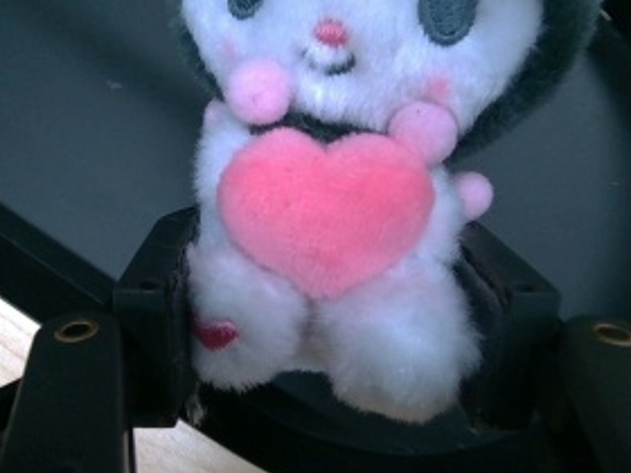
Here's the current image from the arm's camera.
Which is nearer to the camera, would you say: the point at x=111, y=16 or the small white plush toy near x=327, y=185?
The small white plush toy near x=327, y=185.

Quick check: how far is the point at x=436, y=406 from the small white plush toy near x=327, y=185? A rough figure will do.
4 cm.

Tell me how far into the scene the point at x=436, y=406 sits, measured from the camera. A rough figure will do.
7 cm.

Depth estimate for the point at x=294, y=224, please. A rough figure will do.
7 cm.

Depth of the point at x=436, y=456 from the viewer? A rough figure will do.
14 cm.

